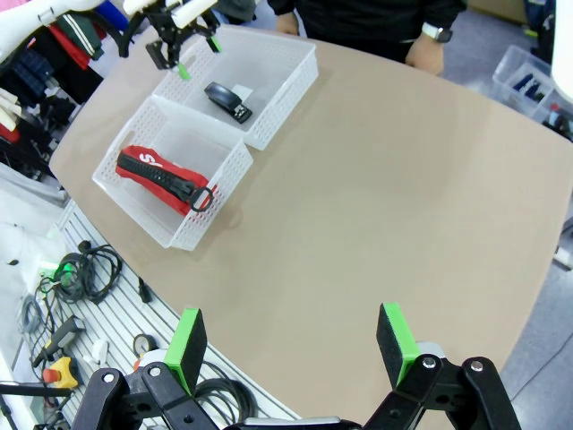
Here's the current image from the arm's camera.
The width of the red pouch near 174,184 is 2.5 inches.
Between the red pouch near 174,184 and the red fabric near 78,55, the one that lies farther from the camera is the red fabric.
